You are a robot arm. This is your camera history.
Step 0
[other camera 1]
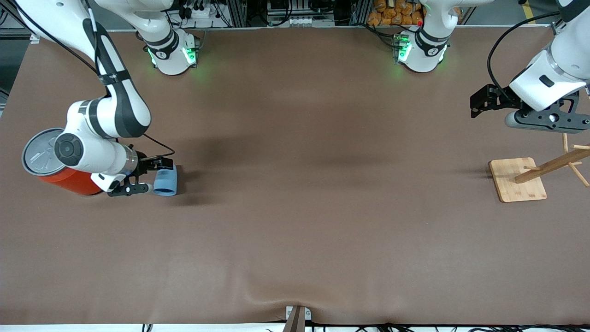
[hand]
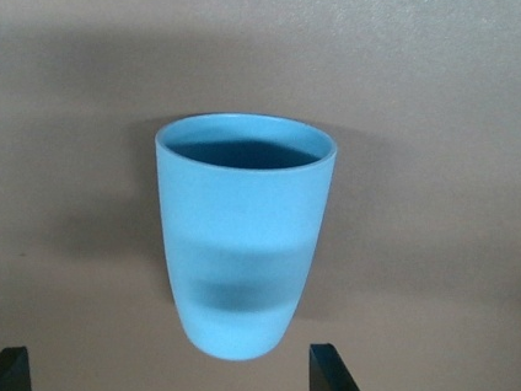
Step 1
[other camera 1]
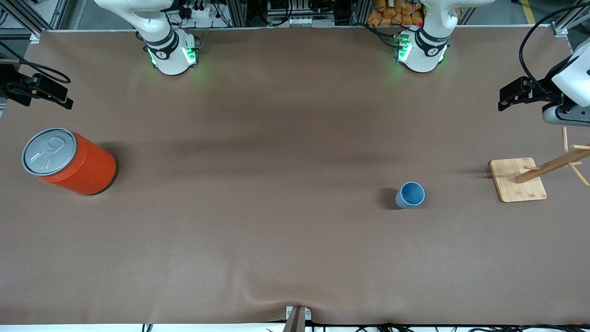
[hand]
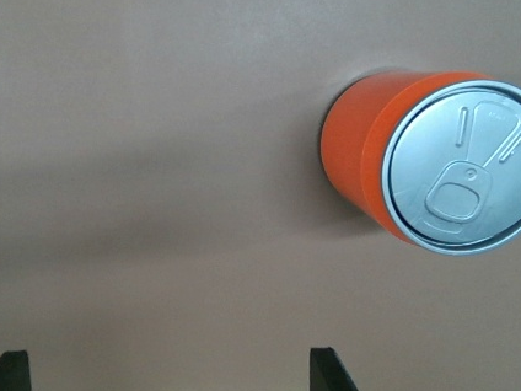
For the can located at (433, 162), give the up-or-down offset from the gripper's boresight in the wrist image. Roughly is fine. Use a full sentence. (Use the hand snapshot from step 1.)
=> The gripper's vertical error to the can located at (433, 162), expressed in its own frame, is 5 centimeters up.
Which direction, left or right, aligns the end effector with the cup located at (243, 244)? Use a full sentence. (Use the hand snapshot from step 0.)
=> To reach the cup located at (243, 244), the hand has to go right.
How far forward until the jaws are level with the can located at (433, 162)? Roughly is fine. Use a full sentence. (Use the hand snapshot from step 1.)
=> For the fingertips to be even with the can located at (433, 162), the arm must advance 28 centimeters.
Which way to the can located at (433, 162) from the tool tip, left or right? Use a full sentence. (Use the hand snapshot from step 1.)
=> The side of the gripper that the can located at (433, 162) is on is the right.
